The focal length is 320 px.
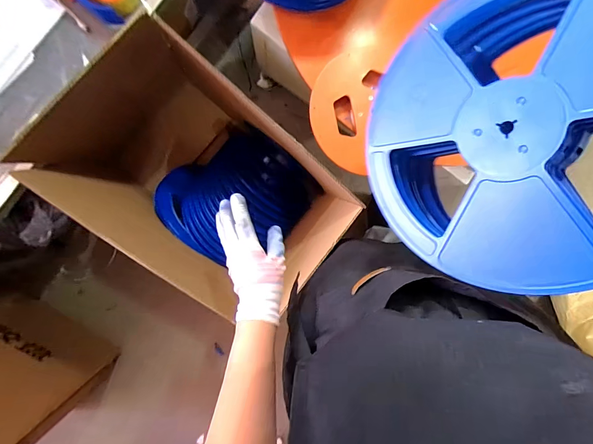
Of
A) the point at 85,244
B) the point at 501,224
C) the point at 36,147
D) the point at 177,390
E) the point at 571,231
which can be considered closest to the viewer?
the point at 571,231

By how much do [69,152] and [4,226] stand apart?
0.28 metres

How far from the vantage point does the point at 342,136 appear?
0.68 m

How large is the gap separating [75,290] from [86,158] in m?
0.59

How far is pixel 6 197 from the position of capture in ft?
2.67

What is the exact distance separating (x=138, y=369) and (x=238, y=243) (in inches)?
55.25

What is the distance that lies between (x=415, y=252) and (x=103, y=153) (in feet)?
2.77

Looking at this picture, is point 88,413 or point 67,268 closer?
point 67,268

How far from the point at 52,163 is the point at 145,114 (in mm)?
310

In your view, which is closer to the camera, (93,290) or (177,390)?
(93,290)

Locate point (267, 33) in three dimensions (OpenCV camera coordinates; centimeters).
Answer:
(-6.5, -44.4, 74.5)

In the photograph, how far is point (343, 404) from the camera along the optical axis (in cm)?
19.7

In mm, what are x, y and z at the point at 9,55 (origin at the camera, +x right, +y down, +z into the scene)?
(-605, -359, 737)

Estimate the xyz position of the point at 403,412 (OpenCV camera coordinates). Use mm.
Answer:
(63, 110, 189)

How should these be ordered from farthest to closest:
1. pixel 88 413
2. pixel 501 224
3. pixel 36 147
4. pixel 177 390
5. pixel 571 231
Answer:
pixel 177 390, pixel 88 413, pixel 36 147, pixel 501 224, pixel 571 231

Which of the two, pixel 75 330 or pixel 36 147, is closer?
pixel 36 147

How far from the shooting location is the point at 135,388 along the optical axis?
62.54 inches

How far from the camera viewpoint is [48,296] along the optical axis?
122.9cm

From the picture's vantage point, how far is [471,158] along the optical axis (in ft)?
1.08

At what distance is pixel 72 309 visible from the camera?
4.146 ft

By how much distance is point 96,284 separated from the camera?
1225 mm

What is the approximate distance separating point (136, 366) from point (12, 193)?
101.8 cm

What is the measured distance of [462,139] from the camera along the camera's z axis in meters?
0.33
